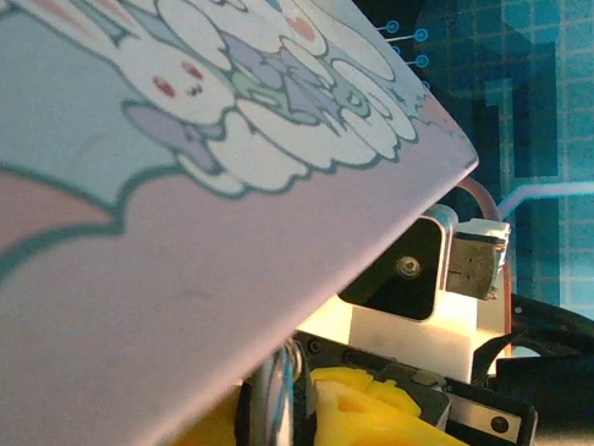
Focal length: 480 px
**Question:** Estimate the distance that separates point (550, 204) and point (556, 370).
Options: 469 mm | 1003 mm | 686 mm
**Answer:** 469 mm

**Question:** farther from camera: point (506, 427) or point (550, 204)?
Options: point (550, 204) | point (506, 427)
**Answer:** point (550, 204)

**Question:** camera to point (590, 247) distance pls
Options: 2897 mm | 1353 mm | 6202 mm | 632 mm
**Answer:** 632 mm

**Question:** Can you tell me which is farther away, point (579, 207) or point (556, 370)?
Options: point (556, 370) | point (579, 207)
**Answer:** point (579, 207)

